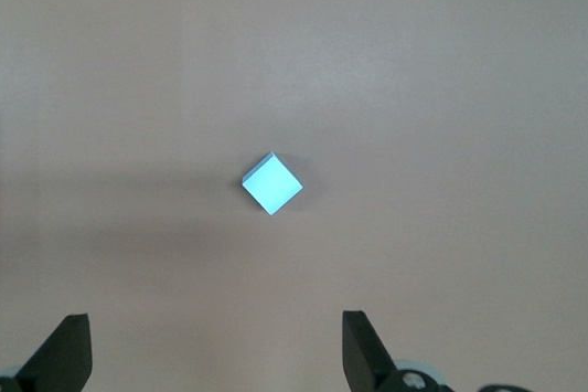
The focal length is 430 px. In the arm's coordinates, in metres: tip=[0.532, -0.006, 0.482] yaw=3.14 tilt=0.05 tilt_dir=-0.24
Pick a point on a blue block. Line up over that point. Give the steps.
Blue block: pixel (270, 183)
Spot straight below the gripper: (249, 173)
Gap right in the picture ≈ 0.030 m
Gap up in the picture ≈ -0.014 m
Picture right, in the arm's axes = (cos(yaw), sin(yaw)) = (cos(3.14), sin(3.14)) = (-1.000, 0.002)
Picture up, in the arm's axes = (-sin(yaw), cos(yaw)) = (-0.002, -1.000)
Move = gap right * picture right + gap up * picture up = 0.030 * (-1.000, 0.002) + (-0.014) * (-0.002, -1.000) = (-0.030, 0.014) m
New position = tip + move = (0.532, -0.006) + (-0.030, 0.014) = (0.502, 0.008) m
Distance to move = sqrt((-0.030)^2 + 0.014^2) = 0.033 m
Lined up before the move (within 0.02 m)? 0.033 >= 0.02, so no
